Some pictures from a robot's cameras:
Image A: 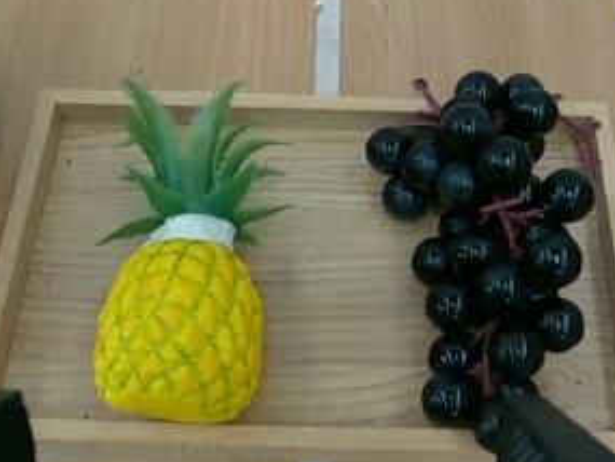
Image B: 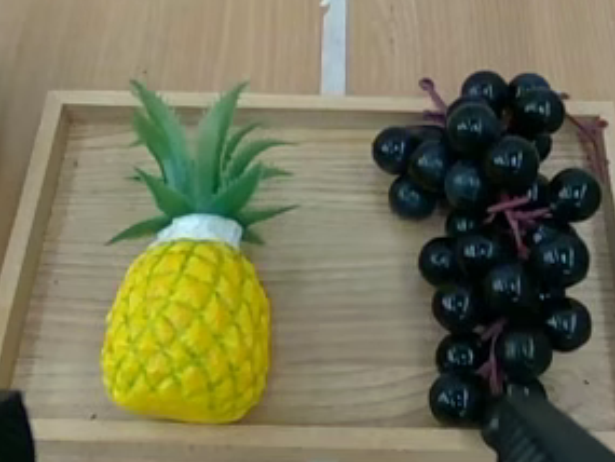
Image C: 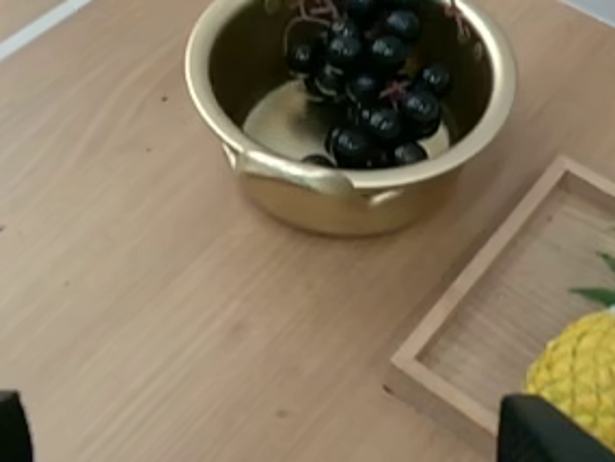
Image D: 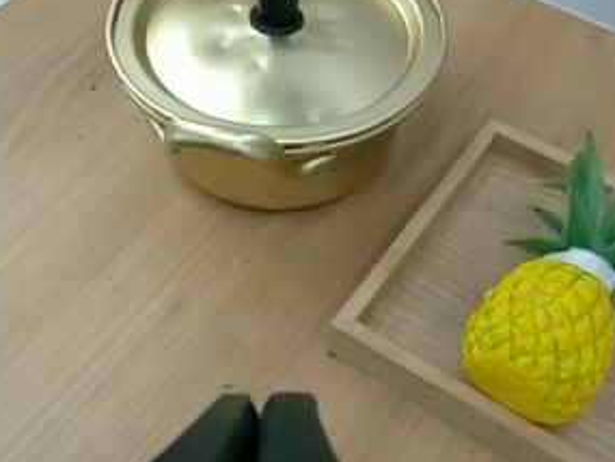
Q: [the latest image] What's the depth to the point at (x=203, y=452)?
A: Around 9.6 cm.
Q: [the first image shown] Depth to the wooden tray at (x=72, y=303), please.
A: Around 35.4 cm.
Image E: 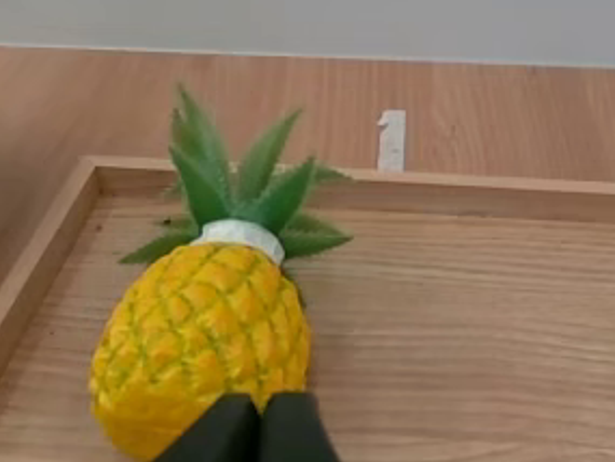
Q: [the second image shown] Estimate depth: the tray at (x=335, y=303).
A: Around 34.9 cm.
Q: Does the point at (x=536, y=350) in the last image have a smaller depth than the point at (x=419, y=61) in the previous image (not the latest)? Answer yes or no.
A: Yes.
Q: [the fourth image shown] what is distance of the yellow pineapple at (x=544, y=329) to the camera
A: Around 32.3 cm.
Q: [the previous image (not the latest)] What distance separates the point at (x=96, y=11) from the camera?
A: Around 53.8 cm.
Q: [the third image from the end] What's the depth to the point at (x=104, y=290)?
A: Around 42.0 cm.
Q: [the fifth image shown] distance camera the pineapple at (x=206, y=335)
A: Around 21.7 cm.
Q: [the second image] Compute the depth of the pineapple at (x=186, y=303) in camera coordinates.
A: Around 28.9 cm.
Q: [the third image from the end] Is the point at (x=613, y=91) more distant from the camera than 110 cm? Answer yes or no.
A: No.
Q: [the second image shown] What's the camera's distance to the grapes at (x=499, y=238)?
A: Around 31.8 cm.
